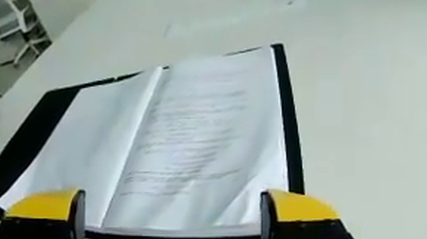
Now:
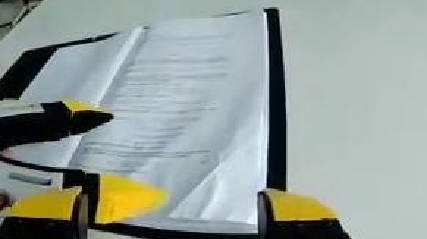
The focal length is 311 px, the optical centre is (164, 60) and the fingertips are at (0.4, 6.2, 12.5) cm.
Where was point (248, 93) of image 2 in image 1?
[267, 119]
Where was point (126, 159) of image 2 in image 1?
[168, 183]
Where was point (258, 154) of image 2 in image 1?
[280, 169]
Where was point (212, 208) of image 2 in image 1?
[247, 216]
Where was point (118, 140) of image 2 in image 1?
[157, 168]
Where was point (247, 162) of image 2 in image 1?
[272, 176]
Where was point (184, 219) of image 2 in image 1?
[224, 226]
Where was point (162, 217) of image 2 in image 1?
[205, 227]
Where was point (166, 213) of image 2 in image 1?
[209, 223]
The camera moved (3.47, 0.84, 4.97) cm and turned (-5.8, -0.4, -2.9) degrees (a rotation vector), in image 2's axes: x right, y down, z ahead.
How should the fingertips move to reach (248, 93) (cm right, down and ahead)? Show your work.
Same point in image 1: (267, 119)
Lens distortion: too large to triangulate
Depth by eye ~ 28.6 cm
Right of the camera ~ 8.0 cm
Down from the camera ~ 3.1 cm
Offset = (right, down, depth) - fingertips = (8.0, 3.1, 28.6) - (0.4, 6.2, 12.5) = (7.6, -3.1, 16.1) cm
Between the fingers? no
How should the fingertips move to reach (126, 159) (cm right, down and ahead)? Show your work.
Same point in image 1: (168, 183)
Lens distortion: small
With the camera's turn undone = (168, 183) rotated by (5.8, 0.4, 2.9) degrees = (165, 148)
Parallax in x = 165 - 126 = 39 px
Pixels from centre = 165 - 164 = 1 px
Depth = (focal length * move right - pixels from centre * move ahead) / parallax = (311 * 3.47 - 1 * 4.97) / 39 = (1079.17 - 4.97) / 39 = 1074.2 / 39 = 27.5 cm
Right of the camera ~ -3.5 cm
Down from the camera ~ 9.0 cm
Offset = (right, down, depth) - fingertips = (-3.5, 9.0, 27.5) - (0.4, 6.2, 12.5) = (-3.9, 2.8, 15.0) cm
Between the fingers? no
